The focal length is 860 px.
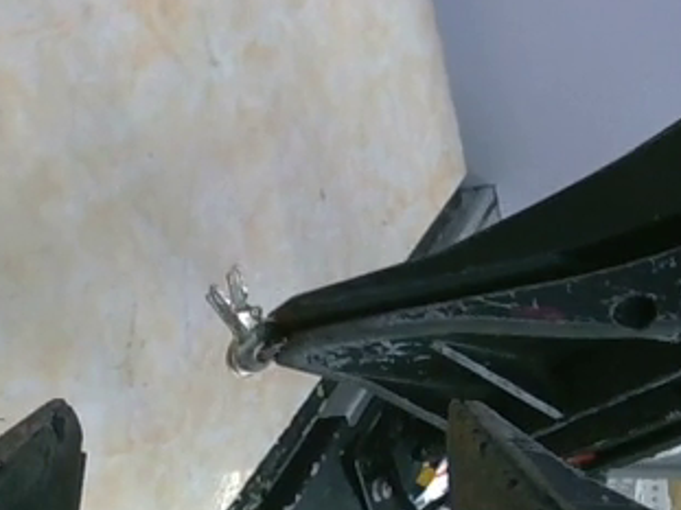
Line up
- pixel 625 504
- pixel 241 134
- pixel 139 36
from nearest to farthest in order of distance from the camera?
pixel 625 504, pixel 139 36, pixel 241 134

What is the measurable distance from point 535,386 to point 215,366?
0.620 feet

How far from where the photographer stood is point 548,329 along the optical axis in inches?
7.72

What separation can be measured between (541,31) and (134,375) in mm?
534

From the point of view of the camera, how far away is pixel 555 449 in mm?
229

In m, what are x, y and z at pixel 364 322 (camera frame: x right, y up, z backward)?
(0.005, -0.016, -0.197)

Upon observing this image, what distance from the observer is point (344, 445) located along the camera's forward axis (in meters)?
0.480

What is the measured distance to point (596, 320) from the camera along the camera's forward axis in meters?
0.195

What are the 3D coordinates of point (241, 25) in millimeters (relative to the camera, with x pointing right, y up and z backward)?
(-50, 113, -429)

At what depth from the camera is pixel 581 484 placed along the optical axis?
4.15 inches

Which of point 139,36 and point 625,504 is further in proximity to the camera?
point 139,36

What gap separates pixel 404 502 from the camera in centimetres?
52.8

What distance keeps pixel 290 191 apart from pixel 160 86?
116 millimetres

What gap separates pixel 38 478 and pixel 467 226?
0.642 m

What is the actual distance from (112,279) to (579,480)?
24.4 cm

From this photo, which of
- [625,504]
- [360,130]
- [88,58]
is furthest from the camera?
[360,130]

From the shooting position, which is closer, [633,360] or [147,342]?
[633,360]

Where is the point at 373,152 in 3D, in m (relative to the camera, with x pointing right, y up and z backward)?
(0.020, 0.067, -0.571)

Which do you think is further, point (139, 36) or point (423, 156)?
point (423, 156)

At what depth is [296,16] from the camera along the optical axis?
19.11 inches

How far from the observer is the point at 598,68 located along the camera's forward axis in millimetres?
737

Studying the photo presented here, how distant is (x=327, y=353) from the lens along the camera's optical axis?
0.199m

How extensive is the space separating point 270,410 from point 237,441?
0.112ft
